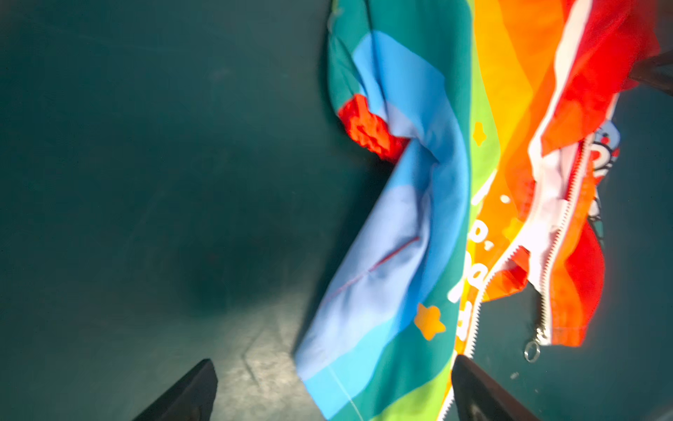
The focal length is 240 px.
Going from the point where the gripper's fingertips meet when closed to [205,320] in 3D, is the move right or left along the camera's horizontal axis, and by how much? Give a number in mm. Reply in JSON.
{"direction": "left", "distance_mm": 74}

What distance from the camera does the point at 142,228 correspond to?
0.131 m

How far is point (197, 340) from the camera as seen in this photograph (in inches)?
5.43

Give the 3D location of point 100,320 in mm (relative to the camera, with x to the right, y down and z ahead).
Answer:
(-122, 44, 123)

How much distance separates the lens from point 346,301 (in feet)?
0.510

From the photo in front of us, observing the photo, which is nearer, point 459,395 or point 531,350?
point 459,395

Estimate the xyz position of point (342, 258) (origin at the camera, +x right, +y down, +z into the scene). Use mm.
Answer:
(8, 21, 173)

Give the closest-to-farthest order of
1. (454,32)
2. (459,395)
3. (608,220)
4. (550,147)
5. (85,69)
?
1. (459,395)
2. (85,69)
3. (454,32)
4. (550,147)
5. (608,220)

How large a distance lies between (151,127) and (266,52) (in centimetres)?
8.5

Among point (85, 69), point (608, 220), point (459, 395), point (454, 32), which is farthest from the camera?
point (608, 220)

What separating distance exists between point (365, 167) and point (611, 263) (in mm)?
385

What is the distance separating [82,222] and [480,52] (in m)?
0.257

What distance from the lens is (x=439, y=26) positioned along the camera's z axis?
15.1 cm

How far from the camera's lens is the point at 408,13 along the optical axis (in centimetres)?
15.7

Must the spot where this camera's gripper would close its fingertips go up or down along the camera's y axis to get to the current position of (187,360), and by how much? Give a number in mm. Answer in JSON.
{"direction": "down", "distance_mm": 20}

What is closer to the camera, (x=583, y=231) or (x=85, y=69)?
(x=85, y=69)

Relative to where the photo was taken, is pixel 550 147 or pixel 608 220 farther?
pixel 608 220

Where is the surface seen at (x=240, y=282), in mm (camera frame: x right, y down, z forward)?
(-57, 32, 147)

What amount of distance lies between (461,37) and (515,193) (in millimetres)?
143

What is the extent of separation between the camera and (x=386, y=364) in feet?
0.532

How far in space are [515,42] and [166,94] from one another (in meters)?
0.233

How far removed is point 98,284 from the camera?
0.123 meters

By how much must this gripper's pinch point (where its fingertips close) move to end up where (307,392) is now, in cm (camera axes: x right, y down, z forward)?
(-1.6, 5.3, 6.7)

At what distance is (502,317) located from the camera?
9.37 inches

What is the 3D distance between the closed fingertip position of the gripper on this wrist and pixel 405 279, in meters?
0.080

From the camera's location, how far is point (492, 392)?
77 millimetres
